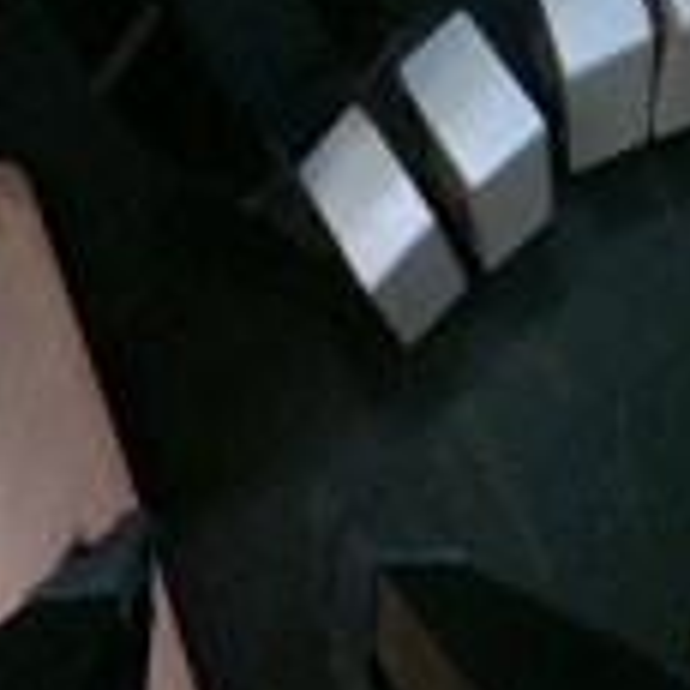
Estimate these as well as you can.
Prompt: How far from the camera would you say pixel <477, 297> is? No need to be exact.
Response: Seen from the camera, pixel <477, 297> lies at a depth of 261 millimeters.

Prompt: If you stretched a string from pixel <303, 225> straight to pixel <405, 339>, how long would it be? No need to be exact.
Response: Pixel <405, 339> lies at a distance from pixel <303, 225> of about 37 millimeters.

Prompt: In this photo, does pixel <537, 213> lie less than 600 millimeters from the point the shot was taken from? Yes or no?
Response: Yes

